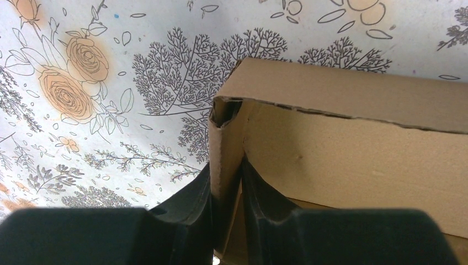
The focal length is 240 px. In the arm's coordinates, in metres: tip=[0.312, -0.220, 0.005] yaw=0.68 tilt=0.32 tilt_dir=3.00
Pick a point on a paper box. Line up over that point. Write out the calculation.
Paper box: at (358, 160)
Where the gripper would land: (232, 161)
Offset right in the picture ≈ 0.070 m
Offset up in the picture ≈ 0.019 m
Picture right, in the arm's axes = (cos(yaw), sin(yaw)) = (cos(0.68), sin(0.68)) = (0.778, 0.629)
Picture up, in the arm's axes = (-sin(yaw), cos(yaw)) = (-0.629, 0.778)
Move = offset right × picture right + offset up × picture up = 0.070 × (0.778, 0.629) + 0.019 × (-0.629, 0.778) = (0.043, 0.059) m
New position = tip + move = (0.312, -0.220) + (0.043, 0.059) = (0.355, -0.161) m
Length of the move = √(0.043² + 0.059²) = 0.073 m
Lined up to begin with (within 0.02 m)? 0.073 ≥ 0.02, so no
